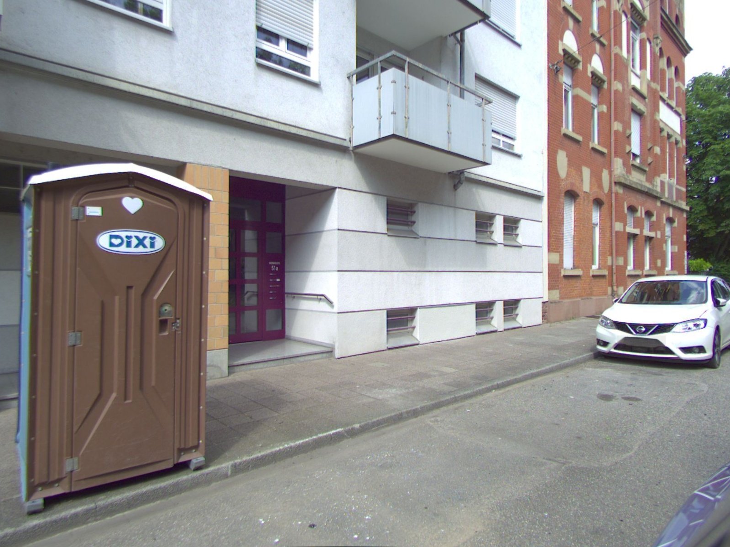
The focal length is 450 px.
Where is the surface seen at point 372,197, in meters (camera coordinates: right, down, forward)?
(0.12, -1.34, 8.22)

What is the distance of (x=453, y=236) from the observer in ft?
32.6

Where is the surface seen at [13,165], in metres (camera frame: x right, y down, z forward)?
(-4.58, -1.35, 5.68)

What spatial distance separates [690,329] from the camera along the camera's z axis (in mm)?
7447

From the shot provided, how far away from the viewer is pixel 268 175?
6.76m

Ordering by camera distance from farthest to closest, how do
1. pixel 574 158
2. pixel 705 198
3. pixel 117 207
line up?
pixel 705 198 > pixel 574 158 > pixel 117 207

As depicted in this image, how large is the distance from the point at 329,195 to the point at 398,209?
1720mm

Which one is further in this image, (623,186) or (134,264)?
(623,186)

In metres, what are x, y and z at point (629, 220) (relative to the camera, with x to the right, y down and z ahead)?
(9.72, -1.88, 17.11)

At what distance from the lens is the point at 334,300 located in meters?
7.71

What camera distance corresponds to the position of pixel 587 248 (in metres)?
15.0

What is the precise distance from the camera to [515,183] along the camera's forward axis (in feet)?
38.1

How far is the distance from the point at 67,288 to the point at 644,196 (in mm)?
20485

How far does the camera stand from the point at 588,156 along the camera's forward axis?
590 inches

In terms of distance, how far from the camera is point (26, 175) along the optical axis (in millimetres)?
5737

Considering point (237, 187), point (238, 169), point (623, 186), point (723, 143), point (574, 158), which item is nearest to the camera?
point (238, 169)

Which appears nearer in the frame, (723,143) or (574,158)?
(574,158)

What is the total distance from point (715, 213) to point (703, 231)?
1.68 meters

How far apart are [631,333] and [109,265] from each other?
8014 millimetres

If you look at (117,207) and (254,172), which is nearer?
(117,207)

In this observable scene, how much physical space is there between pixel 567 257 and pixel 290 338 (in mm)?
9849

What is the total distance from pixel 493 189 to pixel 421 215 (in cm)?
283

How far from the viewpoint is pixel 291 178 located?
22.9 feet
